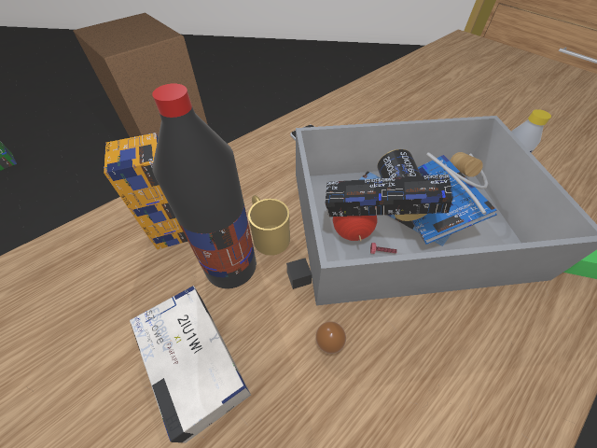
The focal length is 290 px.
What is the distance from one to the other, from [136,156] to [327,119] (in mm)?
514

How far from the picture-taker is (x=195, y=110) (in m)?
1.498

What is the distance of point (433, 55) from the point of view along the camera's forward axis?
1017 mm

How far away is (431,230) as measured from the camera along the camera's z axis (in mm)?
500

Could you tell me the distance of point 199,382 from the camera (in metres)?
0.349

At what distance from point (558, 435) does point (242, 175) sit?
644mm

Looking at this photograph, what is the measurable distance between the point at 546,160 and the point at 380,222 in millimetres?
460

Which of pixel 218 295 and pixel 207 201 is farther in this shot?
pixel 218 295

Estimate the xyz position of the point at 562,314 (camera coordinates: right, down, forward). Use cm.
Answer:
(41.4, 14.1, 46.1)

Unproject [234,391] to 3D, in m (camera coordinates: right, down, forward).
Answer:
(-0.075, 0.195, 0.344)

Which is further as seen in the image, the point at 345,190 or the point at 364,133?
the point at 364,133

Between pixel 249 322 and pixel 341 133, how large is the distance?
377 mm

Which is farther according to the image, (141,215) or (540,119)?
(540,119)

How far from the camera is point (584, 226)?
0.426m

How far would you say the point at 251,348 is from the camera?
42.7cm

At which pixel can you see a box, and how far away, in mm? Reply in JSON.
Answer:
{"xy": [187, 365], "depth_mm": 360}

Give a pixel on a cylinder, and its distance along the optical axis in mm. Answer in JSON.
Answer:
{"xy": [466, 164], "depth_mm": 527}

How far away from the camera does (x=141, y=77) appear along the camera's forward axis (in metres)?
1.240

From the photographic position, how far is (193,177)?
0.969 feet

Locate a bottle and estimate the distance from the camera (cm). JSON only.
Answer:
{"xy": [202, 189], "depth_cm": 30.4}
